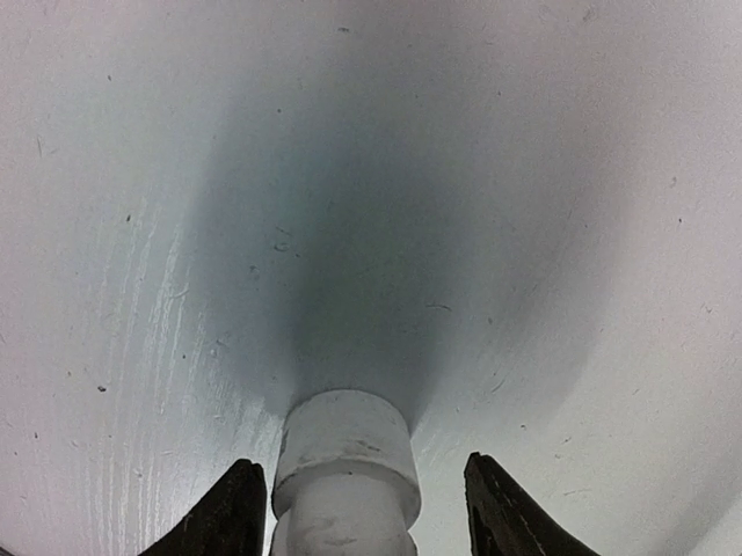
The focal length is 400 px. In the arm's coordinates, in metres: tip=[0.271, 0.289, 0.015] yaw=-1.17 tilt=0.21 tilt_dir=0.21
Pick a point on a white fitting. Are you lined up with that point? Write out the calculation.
White fitting: at (346, 489)
Spot straight below the gripper: (371, 478)
Gap right in the image: about -0.006 m
Gap up in the image: about 0.008 m (measured parallel to the ground, though from here the point appears below the landing spot)
Image right, in the arm's axes = (cos(yaw), sin(yaw)) = (cos(-1.17), sin(-1.17)) = (0.390, -0.921)
Image up, in the arm's axes = (-sin(yaw), cos(yaw)) = (0.921, 0.390)
Move = gap right * image right + gap up * image up = -0.006 * (0.390, -0.921) + 0.008 * (0.921, 0.390) = (0.005, 0.009) m
Target = tip + move = (0.271, 0.289) + (0.005, 0.009) = (0.276, 0.298) m
Length of the move = sqrt(0.005^2 + 0.009^2) = 0.010 m
Lined up (within 0.02 m)? 0.010 < 0.02, so yes
